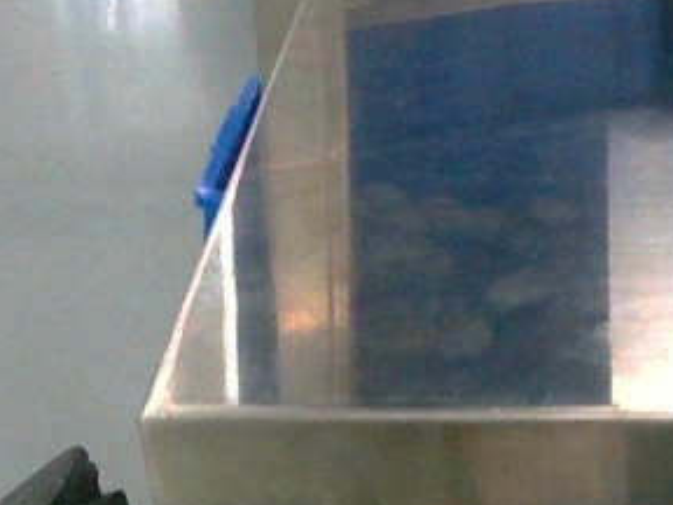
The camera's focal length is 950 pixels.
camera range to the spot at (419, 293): 23.1cm
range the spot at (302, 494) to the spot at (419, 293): 5.7cm
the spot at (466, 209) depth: 27.0cm
